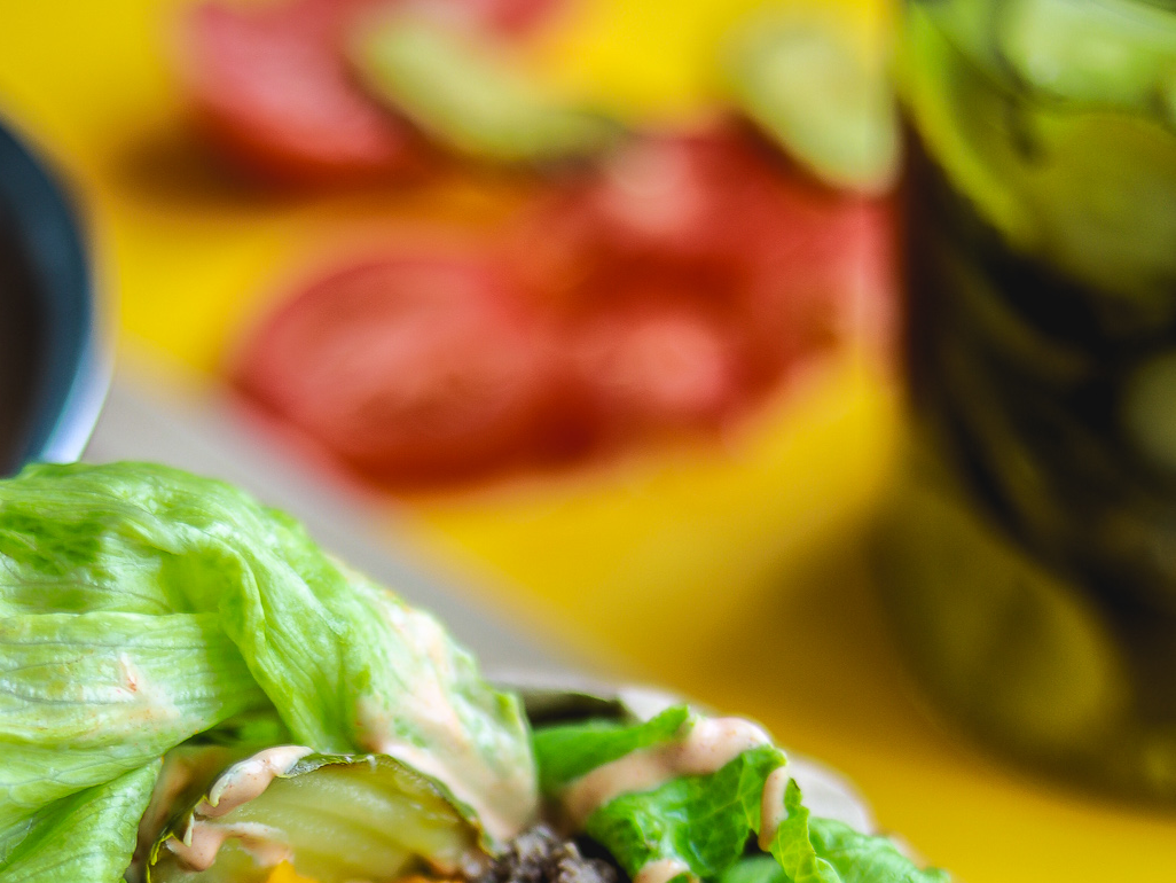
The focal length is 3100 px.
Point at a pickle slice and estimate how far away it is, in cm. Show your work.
Location: (311, 829)
Endpoints: (156, 850), (454, 810)
Span in pixels = √((454 - 156)² + (850 - 810)²) = 301 px
Real span ≈ 3.5 cm
Distance = focal length × real span / span in pixels = 3100 × 3.5 / 301 = 36.0 cm
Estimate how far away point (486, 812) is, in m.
0.376
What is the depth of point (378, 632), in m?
0.367
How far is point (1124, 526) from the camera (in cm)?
45.5
